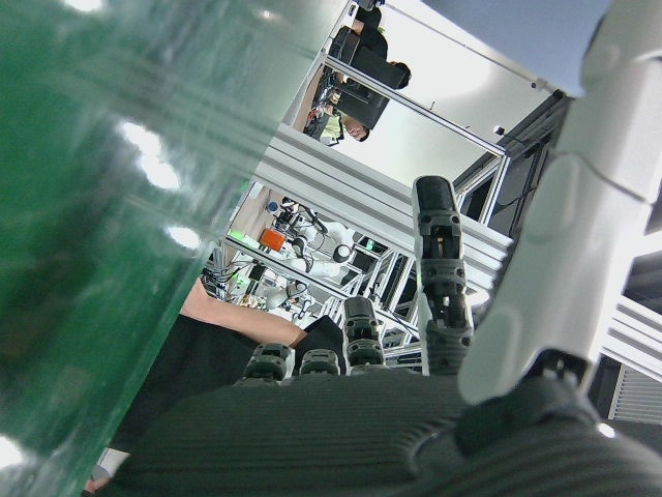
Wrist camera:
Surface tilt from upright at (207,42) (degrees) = 90 deg
